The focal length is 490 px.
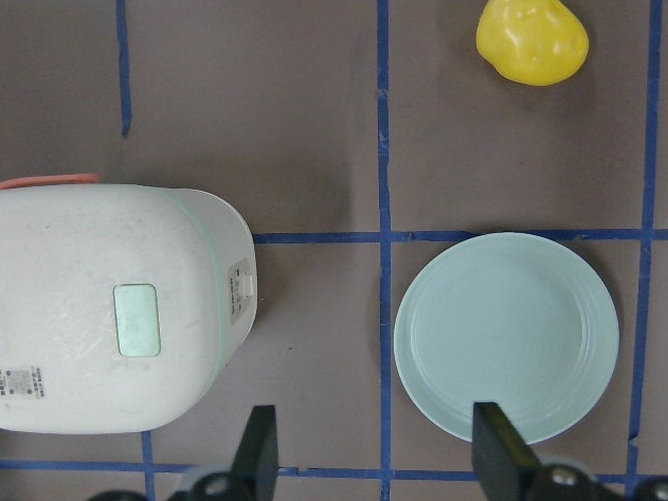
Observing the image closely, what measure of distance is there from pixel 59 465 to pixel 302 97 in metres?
0.460

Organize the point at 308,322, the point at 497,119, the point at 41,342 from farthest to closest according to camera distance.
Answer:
1. the point at 308,322
2. the point at 497,119
3. the point at 41,342

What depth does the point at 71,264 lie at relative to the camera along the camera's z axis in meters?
0.298

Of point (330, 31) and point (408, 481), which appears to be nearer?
point (330, 31)

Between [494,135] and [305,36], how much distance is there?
0.644 feet

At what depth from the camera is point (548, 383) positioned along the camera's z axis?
46.8cm

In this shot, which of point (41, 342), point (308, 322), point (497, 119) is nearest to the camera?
point (41, 342)

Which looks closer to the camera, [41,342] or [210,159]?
[41,342]

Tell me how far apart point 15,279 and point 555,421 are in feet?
1.506

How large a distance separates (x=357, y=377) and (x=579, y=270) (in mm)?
230

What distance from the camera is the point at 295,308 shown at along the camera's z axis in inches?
19.07

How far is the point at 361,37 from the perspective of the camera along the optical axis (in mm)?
449

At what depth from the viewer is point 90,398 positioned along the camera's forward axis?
0.309 meters

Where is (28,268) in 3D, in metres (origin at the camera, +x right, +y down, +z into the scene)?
(-0.186, 0.011, 0.299)

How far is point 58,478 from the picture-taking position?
0.527 meters

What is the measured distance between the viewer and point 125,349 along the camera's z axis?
11.91 inches

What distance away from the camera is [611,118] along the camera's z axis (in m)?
0.440

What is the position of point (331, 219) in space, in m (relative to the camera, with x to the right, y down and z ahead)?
(-0.002, -0.029, 0.471)

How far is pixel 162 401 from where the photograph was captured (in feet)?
1.025

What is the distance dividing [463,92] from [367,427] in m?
0.335

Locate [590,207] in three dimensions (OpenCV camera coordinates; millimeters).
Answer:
(236, -40, 451)

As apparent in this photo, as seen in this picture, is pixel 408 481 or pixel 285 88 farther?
pixel 408 481

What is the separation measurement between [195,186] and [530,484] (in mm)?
424
